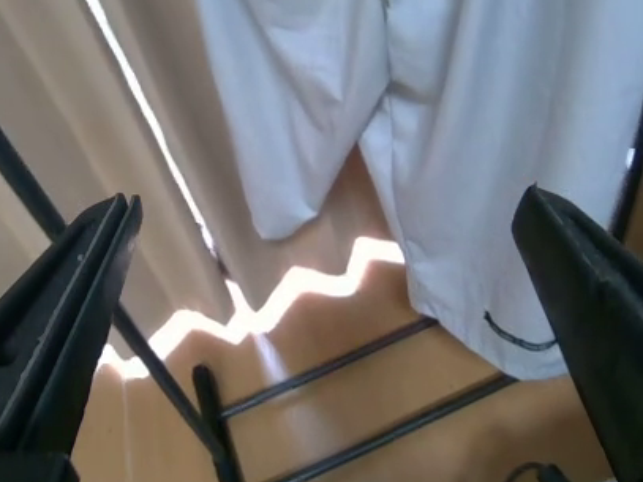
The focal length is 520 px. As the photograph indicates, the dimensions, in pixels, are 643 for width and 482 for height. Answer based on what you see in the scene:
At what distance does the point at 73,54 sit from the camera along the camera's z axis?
0.58 meters

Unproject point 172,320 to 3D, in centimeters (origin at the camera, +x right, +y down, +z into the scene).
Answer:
(-28.4, 14.9, 96.2)

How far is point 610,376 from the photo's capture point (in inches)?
4.58

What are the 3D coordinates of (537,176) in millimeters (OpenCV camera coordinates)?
(158, -48, 388)

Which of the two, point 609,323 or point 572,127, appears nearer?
point 609,323

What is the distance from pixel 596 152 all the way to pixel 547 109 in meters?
0.04

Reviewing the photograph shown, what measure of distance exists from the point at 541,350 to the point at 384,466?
36.2 cm

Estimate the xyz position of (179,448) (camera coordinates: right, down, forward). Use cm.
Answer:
(-24.3, 35.2, 86.4)

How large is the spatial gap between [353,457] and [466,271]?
1.411 ft

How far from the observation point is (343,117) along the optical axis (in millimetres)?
500

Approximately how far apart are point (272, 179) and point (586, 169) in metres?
0.33

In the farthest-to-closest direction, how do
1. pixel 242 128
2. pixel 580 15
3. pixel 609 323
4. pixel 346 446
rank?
pixel 346 446
pixel 242 128
pixel 580 15
pixel 609 323

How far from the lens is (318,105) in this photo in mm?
492

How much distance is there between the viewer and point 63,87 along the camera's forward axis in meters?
0.61

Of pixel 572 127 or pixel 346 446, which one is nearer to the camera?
pixel 572 127

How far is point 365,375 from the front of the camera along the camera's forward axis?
35.35 inches

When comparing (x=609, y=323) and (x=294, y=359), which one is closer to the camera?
(x=609, y=323)

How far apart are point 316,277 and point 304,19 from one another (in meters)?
0.63

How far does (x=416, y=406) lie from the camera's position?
850 mm

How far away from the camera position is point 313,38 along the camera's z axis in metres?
0.43

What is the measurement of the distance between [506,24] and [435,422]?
2.136 feet

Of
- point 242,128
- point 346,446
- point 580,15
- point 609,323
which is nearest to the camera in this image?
point 609,323

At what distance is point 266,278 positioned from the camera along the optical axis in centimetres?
96.3
